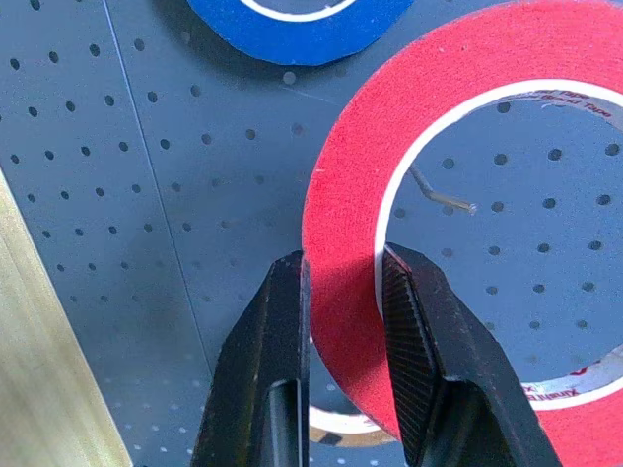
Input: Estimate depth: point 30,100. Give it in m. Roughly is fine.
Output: around 0.21 m
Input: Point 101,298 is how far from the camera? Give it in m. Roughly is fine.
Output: around 0.26 m
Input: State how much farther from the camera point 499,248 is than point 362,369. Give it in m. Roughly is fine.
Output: around 0.11 m
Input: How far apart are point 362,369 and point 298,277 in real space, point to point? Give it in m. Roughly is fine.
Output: around 0.04 m
